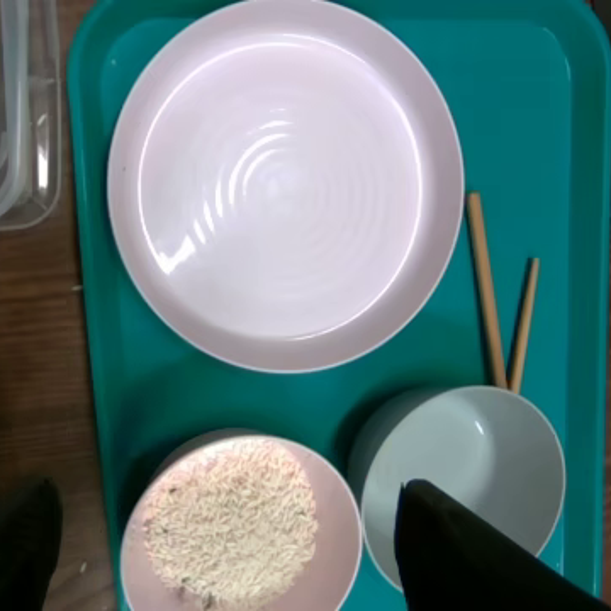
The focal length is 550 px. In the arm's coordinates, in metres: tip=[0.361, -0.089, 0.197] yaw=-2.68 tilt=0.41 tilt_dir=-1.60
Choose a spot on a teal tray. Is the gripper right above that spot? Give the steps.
Teal tray: at (513, 53)
Spot straight below the gripper: (151, 335)
Gap right in the picture ~ 0.206 m
Gap up in the picture ~ 0.159 m
Picture right, in the arm's axes = (cos(yaw), sin(yaw)) = (cos(-2.68), sin(-2.68)) = (-0.895, -0.445)
Picture up, in the arm's axes = (-sin(yaw), cos(yaw)) = (0.445, -0.895)
Move = gap right * picture right + gap up * picture up = 0.206 * (-0.895, -0.445) + 0.159 * (0.445, -0.895) = (-0.114, -0.234) m
New position = tip + move = (0.361, -0.089) + (-0.114, -0.234) = (0.247, -0.323) m
Distance to move = sqrt((-0.114)**2 + (-0.234)**2) = 0.260 m
Lined up (within 0.02 m)? 0.260 >= 0.02, so no
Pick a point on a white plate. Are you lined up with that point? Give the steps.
White plate: at (287, 162)
Spot straight below the gripper: (151, 335)
Gap right in the picture ~ 0.071 m
Gap up in the picture ~ 0.091 m
Picture right, in the arm's axes = (cos(yaw), sin(yaw)) = (cos(-2.68), sin(-2.68)) = (-0.895, -0.445)
Picture up, in the arm's axes = (-sin(yaw), cos(yaw)) = (0.445, -0.895)
Move = gap right * picture right + gap up * picture up = 0.071 * (-0.895, -0.445) + 0.091 * (0.445, -0.895) = (-0.023, -0.113) m
New position = tip + move = (0.361, -0.089) + (-0.023, -0.113) = (0.338, -0.202) m
Distance to move = sqrt((-0.023)**2 + (-0.113)**2) = 0.115 m
Lined up (within 0.02 m)? 0.115 >= 0.02, so no
